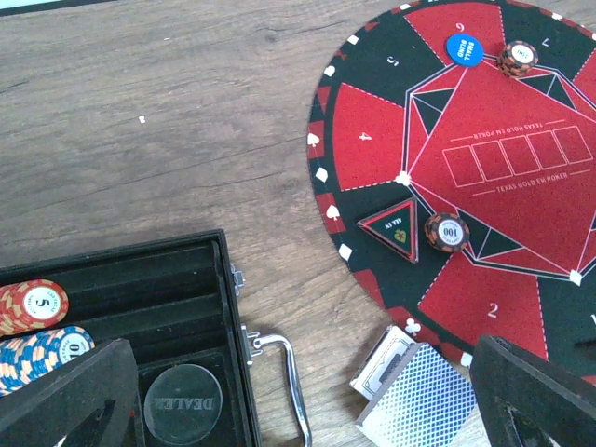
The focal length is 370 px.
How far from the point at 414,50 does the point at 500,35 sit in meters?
0.126

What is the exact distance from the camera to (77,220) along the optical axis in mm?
340

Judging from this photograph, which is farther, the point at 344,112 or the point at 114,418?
the point at 344,112

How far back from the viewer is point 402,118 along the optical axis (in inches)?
16.24

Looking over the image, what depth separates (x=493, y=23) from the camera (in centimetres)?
47.4

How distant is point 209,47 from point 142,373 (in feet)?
1.147

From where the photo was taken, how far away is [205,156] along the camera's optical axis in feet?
1.228

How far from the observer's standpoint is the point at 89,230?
0.338m

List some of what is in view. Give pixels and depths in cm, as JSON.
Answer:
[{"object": "case", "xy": [186, 279], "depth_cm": 32.7}]

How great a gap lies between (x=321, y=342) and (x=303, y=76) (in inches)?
11.43

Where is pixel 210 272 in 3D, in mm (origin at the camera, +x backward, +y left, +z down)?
(-331, 82, 41)

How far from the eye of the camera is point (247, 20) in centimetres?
43.5

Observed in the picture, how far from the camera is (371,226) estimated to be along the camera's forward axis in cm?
36.5

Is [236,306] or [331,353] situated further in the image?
[331,353]

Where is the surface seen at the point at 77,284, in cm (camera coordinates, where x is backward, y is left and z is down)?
(-31.2, 19.3, 5.0)

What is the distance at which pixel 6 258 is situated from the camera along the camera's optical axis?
0.323m

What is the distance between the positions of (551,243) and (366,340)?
231 millimetres

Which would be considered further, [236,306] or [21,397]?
[236,306]
